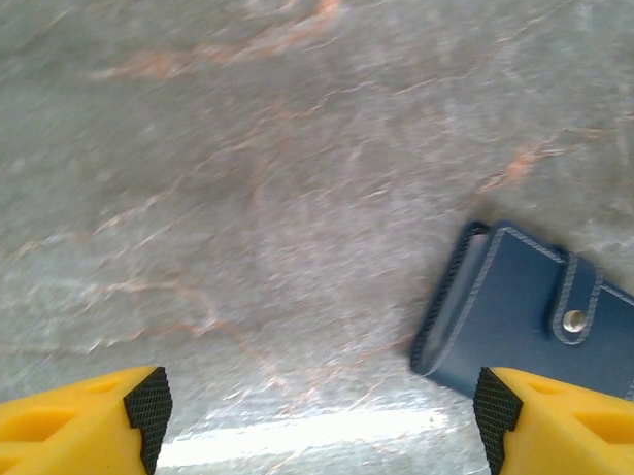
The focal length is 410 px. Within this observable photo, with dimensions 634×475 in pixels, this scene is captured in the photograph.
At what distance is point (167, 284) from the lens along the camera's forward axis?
0.519 feet

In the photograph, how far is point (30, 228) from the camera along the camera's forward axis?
146 mm

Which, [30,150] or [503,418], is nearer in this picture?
[503,418]

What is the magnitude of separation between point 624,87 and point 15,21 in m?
0.266

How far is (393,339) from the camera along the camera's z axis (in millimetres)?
182

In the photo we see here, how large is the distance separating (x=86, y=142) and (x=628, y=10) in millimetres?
255

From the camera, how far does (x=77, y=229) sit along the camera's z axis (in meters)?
0.149

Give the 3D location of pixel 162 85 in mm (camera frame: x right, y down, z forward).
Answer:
(-58, -58, 152)

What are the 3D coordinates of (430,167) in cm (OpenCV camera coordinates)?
(5.0, -3.1, 18.0)

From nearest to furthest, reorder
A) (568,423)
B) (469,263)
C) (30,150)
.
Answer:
(568,423) → (30,150) → (469,263)

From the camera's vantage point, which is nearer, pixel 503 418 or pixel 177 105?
pixel 503 418

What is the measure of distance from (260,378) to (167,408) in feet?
0.256

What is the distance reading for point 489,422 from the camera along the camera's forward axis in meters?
0.088

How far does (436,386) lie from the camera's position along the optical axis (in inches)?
7.45

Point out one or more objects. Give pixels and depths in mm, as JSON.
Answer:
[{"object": "bare metal snap", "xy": [574, 319], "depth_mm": 178}, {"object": "card holder", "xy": [507, 317], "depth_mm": 174}]

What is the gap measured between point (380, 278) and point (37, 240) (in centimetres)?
13.5

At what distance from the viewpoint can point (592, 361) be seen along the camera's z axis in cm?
18.5

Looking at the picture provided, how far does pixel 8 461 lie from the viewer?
0.058 m
